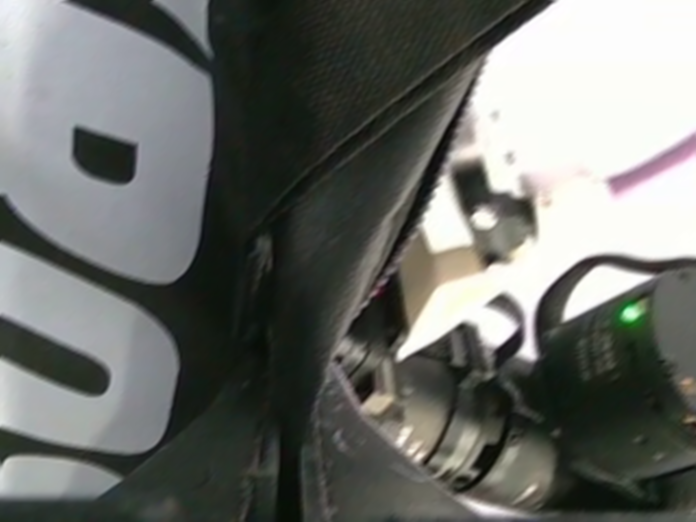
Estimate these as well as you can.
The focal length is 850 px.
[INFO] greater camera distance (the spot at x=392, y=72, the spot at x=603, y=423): The spot at x=603, y=423.
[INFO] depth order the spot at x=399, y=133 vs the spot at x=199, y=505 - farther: The spot at x=399, y=133.
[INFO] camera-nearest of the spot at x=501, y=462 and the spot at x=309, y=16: The spot at x=309, y=16.
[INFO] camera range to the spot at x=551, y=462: 11.7 inches.
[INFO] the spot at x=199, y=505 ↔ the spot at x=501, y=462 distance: 9.0 inches.
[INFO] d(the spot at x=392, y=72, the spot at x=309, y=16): 0.5 inches.
